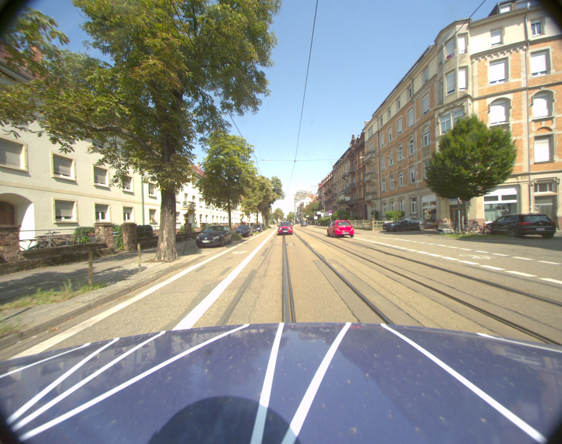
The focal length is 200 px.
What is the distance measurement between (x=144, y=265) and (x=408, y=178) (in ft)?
100

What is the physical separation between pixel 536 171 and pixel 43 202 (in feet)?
124

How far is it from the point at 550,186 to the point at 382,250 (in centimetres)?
2104

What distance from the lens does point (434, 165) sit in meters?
15.7

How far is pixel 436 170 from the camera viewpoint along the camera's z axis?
52.3ft

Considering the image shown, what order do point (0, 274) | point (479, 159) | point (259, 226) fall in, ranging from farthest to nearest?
point (259, 226) > point (479, 159) > point (0, 274)

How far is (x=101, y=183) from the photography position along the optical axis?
16516 millimetres

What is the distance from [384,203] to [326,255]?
29.4 meters

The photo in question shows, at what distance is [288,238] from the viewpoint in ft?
60.4

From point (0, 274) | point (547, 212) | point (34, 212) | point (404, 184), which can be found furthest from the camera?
point (404, 184)

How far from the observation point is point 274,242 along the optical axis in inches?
641

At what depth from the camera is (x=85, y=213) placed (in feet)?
49.0

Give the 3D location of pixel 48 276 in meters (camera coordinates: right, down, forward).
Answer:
(-7.81, 1.75, 6.59)

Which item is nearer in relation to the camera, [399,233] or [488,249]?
[488,249]

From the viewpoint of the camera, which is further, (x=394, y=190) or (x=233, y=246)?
(x=394, y=190)

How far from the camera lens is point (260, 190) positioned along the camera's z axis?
37.1 m

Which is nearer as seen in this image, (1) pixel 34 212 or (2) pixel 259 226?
(1) pixel 34 212

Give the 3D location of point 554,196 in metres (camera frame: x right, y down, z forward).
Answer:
(23.63, -2.43, 17.14)

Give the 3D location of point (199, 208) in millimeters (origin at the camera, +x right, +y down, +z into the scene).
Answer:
(-14750, -2830, 35350)

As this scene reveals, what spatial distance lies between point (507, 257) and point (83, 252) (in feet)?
58.1

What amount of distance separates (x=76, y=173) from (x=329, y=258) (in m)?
18.7

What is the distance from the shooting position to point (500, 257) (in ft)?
25.1

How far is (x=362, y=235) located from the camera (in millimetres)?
19968
